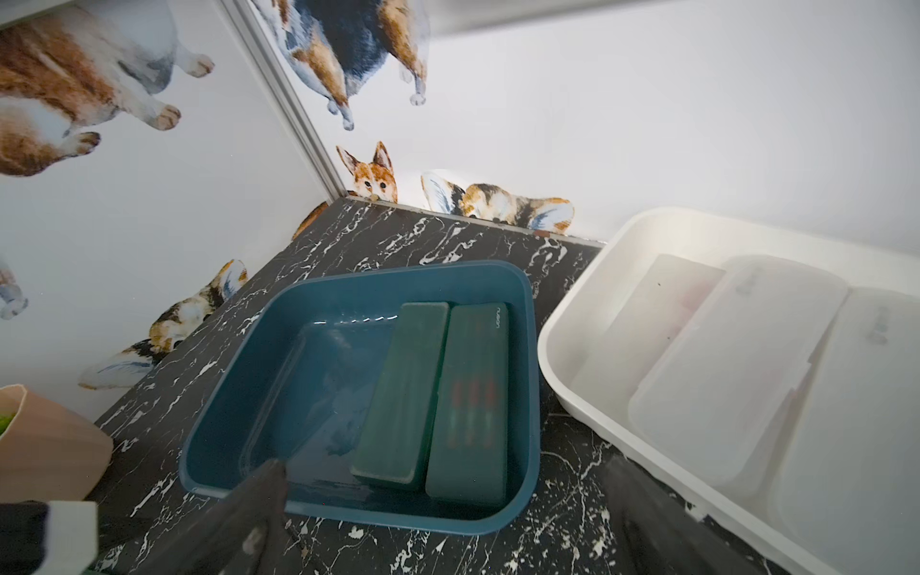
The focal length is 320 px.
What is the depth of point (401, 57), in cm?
46.3
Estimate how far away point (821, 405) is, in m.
0.23
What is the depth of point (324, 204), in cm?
75.2
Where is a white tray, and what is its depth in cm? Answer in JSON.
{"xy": [707, 238], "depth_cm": 33.3}
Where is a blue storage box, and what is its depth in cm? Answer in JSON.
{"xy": [289, 402], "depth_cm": 41.1}
